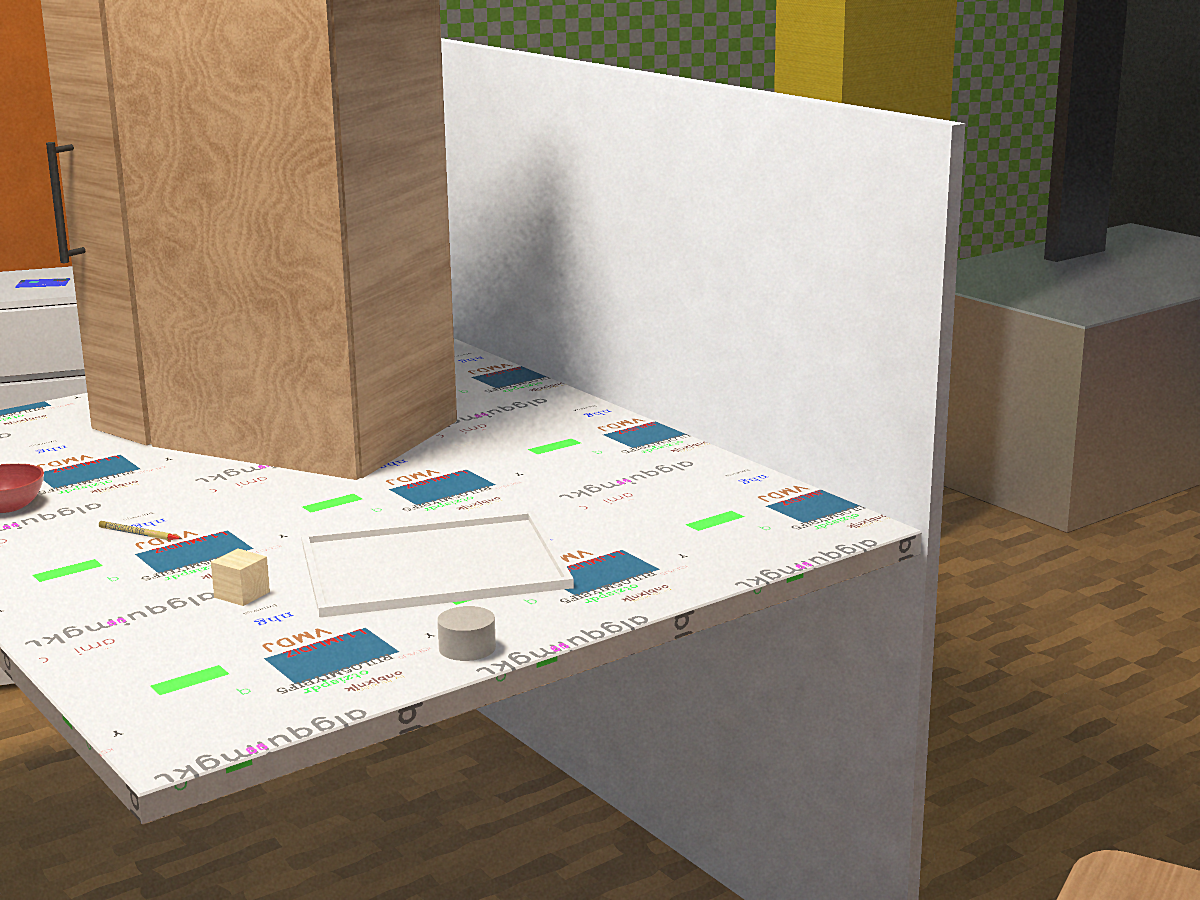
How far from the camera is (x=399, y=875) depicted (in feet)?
8.009

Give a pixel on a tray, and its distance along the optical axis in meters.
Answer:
(432, 563), 1.861 meters

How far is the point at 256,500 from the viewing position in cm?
205.1

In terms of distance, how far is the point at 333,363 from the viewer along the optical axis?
2.070 meters

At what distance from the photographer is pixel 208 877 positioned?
244.2 cm

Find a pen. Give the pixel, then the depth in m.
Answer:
(138, 530), 1.950 m

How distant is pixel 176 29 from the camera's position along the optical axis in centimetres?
201.4

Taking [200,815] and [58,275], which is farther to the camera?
[58,275]

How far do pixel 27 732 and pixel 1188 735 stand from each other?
190.4cm

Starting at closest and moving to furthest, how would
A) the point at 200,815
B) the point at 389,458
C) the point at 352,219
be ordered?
the point at 352,219, the point at 389,458, the point at 200,815

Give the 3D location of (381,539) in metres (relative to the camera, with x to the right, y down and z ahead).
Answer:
(-0.245, 0.100, 1.926)

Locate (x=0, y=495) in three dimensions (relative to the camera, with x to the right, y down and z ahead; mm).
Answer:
(-694, 53, 1989)

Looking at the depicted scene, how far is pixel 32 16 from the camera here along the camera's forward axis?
3.691 metres

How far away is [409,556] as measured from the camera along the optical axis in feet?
6.167

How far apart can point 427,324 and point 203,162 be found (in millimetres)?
348

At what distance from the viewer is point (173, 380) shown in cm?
218.5

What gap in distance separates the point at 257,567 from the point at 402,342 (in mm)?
472

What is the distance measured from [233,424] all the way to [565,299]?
51.8 cm

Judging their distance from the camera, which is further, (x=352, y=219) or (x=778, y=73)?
(x=778, y=73)
